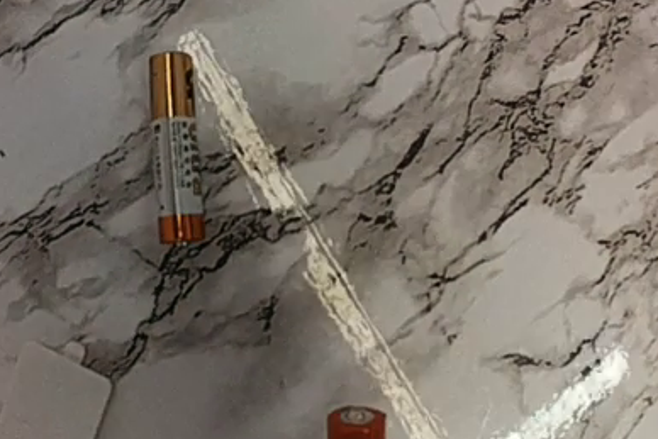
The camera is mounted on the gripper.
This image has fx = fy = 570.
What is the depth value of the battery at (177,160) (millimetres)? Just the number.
120
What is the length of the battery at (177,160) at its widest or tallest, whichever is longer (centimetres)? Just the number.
4.2
